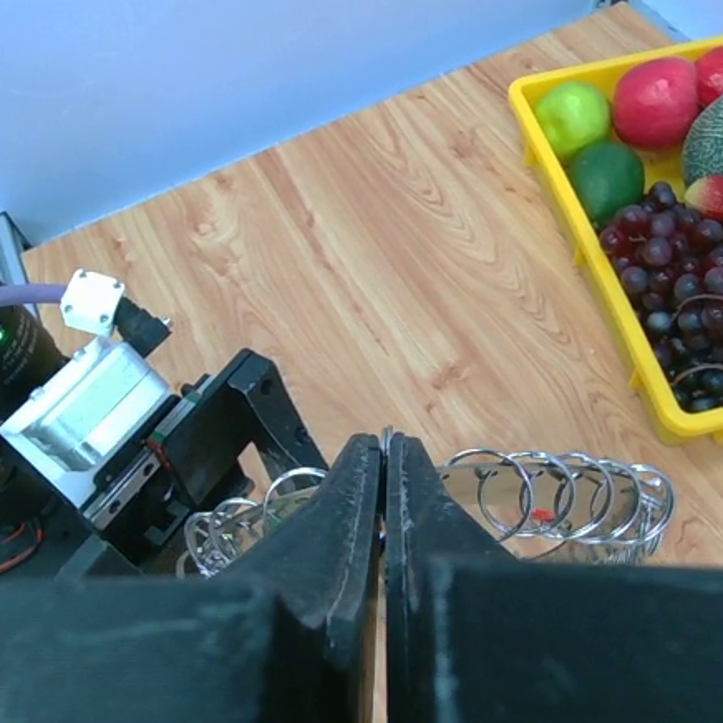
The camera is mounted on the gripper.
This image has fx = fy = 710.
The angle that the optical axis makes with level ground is 58 deg.
